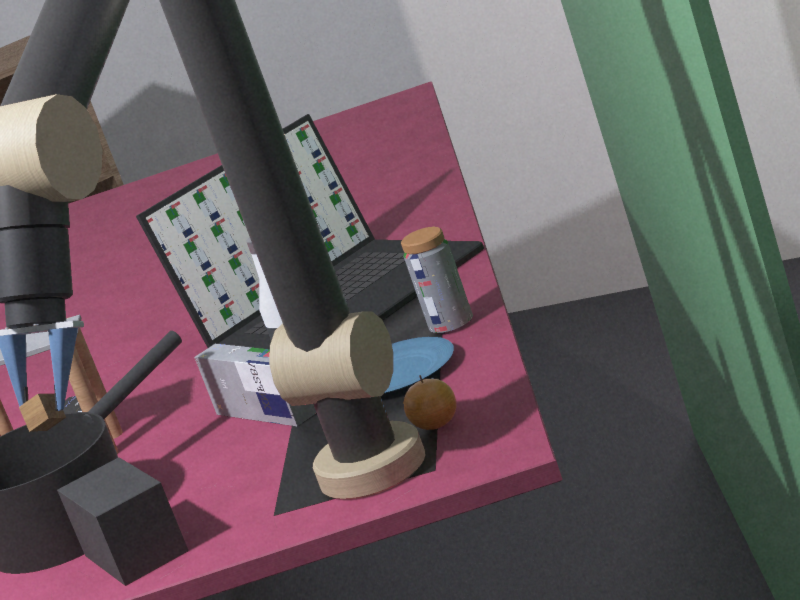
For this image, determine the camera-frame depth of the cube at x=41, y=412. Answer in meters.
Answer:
1.97 metres.
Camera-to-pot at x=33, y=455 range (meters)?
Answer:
2.71 metres.
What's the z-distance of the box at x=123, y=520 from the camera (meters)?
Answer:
2.43 metres.
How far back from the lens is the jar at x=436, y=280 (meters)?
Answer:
2.81 metres.
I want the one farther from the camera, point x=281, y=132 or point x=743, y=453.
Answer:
Point x=743, y=453.
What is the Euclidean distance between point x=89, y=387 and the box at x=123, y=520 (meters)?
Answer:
0.40 metres.
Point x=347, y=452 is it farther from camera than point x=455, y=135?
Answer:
No.
